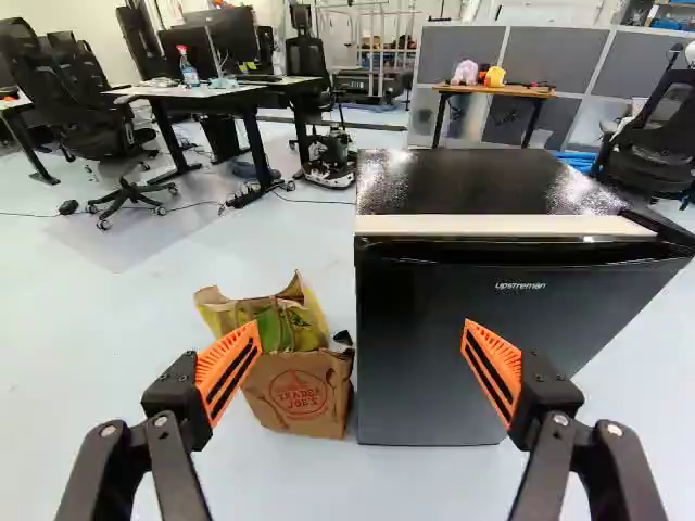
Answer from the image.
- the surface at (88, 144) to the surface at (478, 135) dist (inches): 131.3
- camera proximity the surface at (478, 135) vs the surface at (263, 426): surface at (263, 426)
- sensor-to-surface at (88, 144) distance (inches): 63.4
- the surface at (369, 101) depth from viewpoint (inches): 201.2
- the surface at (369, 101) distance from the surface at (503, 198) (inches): 224.9
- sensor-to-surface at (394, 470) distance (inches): 30.5
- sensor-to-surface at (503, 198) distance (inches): 16.4
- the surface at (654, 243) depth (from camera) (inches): 12.8
